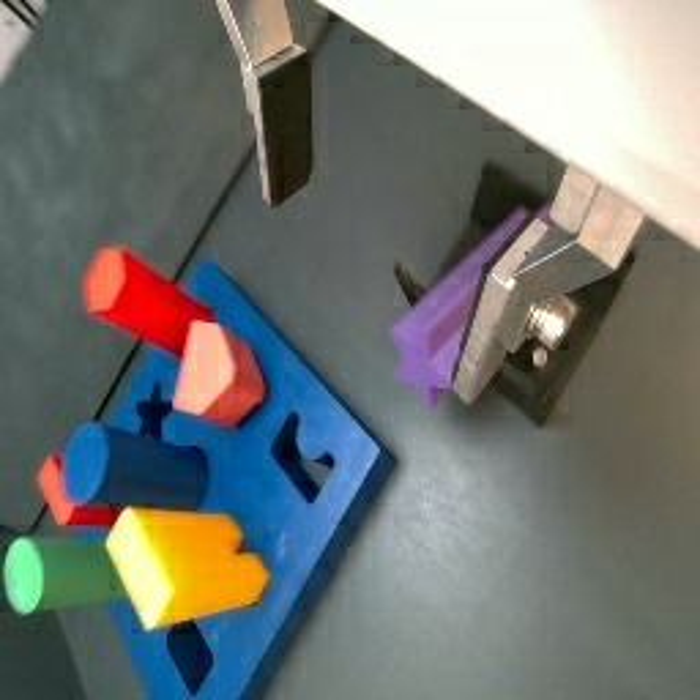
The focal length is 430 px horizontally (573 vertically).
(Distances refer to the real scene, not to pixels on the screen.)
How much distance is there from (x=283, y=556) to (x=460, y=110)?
333 millimetres

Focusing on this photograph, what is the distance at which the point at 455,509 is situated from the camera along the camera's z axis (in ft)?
1.065

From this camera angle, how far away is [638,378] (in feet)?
0.977

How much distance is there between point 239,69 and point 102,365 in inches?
11.29

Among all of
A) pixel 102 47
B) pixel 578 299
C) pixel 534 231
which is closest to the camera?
pixel 534 231

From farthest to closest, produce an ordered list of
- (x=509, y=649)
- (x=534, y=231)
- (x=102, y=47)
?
(x=102, y=47)
(x=509, y=649)
(x=534, y=231)

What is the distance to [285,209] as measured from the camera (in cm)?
45.1

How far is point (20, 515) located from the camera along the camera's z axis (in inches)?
18.70

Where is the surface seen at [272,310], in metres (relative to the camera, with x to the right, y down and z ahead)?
(-0.070, -0.032, 0.429)

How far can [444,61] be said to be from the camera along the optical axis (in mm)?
74

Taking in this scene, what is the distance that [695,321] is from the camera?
0.292m

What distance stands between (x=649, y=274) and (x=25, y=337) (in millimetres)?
576

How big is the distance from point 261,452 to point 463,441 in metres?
0.159

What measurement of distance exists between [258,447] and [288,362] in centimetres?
5.6

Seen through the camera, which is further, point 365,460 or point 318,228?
point 318,228

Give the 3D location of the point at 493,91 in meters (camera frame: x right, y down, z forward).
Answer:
(0.025, -0.032, 0.070)

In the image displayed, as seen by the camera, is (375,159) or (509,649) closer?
(509,649)

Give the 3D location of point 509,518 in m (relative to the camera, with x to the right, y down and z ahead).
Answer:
(0.122, 0.090, 0.309)

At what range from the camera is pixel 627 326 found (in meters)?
0.307

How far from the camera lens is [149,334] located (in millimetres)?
333

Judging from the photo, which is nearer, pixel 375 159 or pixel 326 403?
pixel 326 403

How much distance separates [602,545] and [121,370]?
47.9 cm

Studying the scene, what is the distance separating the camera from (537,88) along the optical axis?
0.064 m
